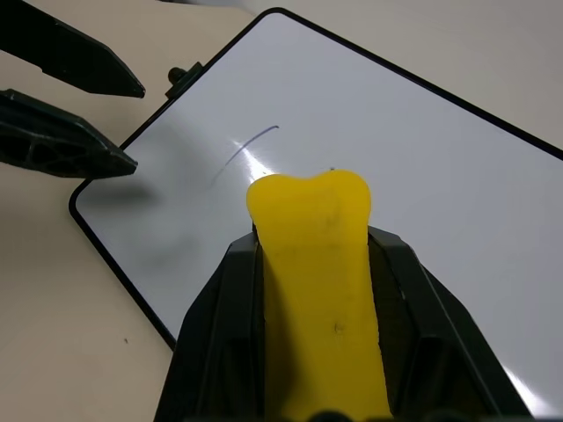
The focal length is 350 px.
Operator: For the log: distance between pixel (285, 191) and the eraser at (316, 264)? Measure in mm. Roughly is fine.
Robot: 22 mm
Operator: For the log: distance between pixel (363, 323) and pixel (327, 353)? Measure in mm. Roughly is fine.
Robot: 11 mm
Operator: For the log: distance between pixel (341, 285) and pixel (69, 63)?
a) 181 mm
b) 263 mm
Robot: a)
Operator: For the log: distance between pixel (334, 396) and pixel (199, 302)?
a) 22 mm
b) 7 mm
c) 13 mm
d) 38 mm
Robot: d)
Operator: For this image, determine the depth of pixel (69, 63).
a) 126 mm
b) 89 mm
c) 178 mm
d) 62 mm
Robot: c)
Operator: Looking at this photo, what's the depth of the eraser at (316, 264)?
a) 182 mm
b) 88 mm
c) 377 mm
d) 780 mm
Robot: b)
